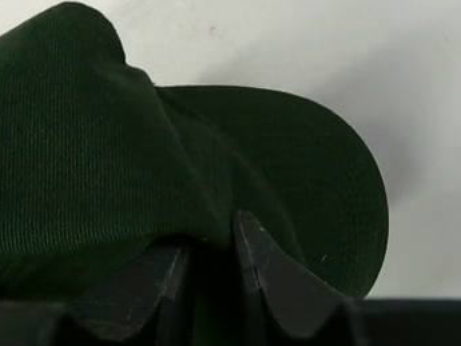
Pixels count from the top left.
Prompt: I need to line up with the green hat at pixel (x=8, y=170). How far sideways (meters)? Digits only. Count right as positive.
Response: -0.044

